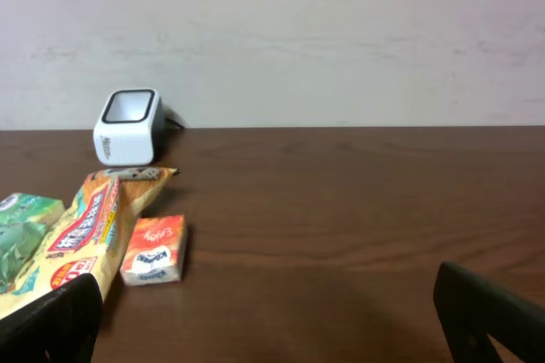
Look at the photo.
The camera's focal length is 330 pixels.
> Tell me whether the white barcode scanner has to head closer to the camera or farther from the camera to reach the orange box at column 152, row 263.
closer
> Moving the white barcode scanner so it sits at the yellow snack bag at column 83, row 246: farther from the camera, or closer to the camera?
closer
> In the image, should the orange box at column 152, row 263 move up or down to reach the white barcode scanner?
up
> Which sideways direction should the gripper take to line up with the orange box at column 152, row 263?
left
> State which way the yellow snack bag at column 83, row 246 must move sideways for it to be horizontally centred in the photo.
right
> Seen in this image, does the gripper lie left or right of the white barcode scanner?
right
